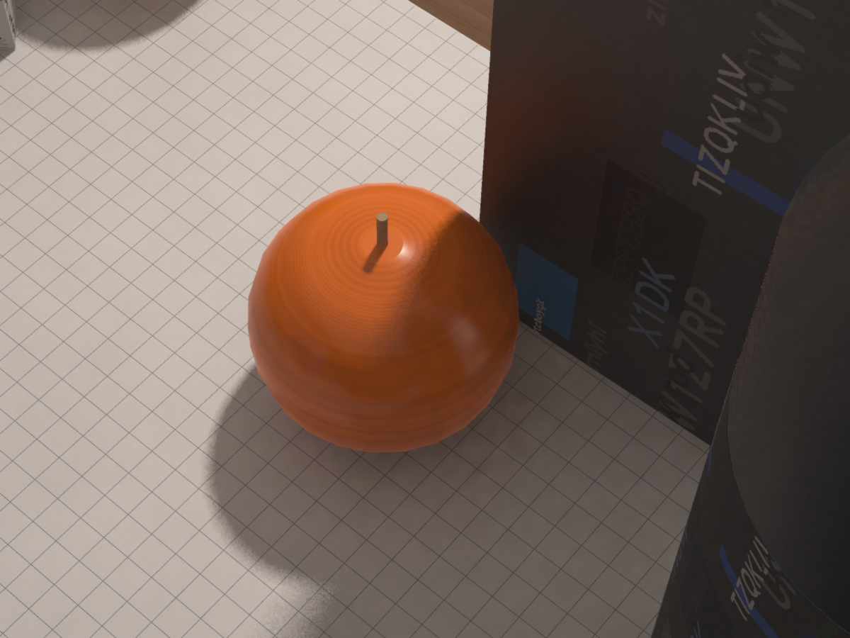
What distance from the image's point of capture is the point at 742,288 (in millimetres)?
363

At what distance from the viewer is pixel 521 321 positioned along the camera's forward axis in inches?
17.16

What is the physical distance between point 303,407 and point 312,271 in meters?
0.032

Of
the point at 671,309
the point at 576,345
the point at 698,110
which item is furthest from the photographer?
the point at 576,345

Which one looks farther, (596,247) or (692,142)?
(596,247)

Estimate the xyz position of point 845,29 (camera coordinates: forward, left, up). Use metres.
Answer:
(0.292, -0.073, 0.051)

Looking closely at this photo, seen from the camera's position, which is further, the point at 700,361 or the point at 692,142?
the point at 700,361

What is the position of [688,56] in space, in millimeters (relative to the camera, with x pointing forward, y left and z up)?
(324, -51, 51)

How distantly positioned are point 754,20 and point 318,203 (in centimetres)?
12.5

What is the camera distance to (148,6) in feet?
1.634

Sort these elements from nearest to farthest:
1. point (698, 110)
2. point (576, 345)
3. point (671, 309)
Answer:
1. point (698, 110)
2. point (671, 309)
3. point (576, 345)

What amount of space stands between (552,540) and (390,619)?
44 mm

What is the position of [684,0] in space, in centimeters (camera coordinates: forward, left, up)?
(31.4, -4.9, 6.0)

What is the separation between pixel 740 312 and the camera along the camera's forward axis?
14.56 inches

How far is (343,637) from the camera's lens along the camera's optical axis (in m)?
0.388

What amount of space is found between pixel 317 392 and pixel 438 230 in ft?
0.150

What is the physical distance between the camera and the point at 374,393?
0.374 metres

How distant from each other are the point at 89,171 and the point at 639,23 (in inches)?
7.56

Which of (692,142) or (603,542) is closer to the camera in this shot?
(692,142)

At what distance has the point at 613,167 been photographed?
1.195ft

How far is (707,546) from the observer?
262 mm

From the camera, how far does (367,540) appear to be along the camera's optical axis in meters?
0.402

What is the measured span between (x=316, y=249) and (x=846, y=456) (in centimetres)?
19.3
